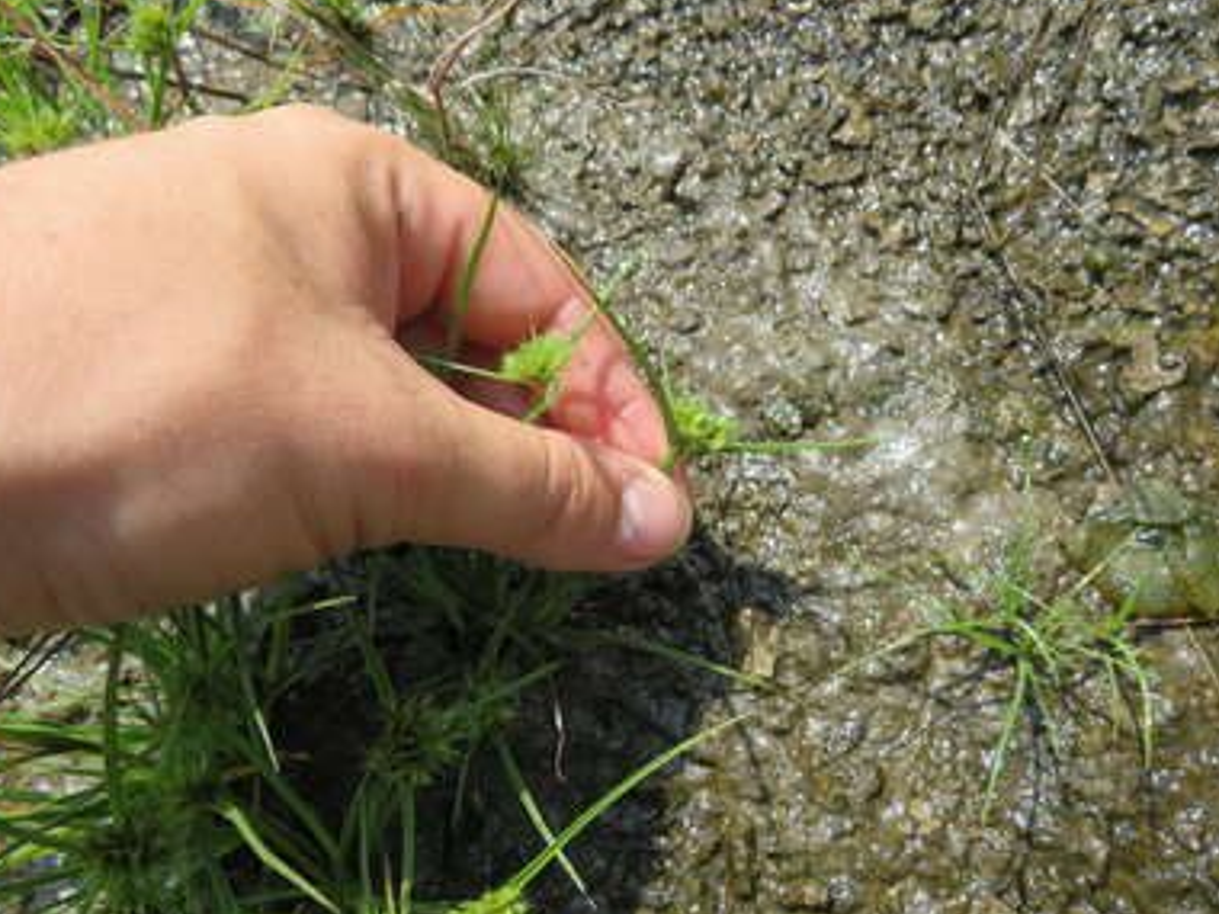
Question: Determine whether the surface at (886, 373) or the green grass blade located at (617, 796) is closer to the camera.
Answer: The green grass blade located at (617, 796)

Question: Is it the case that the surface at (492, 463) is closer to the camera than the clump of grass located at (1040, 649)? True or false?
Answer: True

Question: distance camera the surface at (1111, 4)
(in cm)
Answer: Roughly 35.1 centimeters

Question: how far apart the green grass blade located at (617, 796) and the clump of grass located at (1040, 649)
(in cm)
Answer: Roughly 10.1 centimeters

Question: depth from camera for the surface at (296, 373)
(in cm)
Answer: Roughly 24.2 centimeters

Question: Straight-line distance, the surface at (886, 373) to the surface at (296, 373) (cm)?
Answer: Roughly 15.3 centimeters

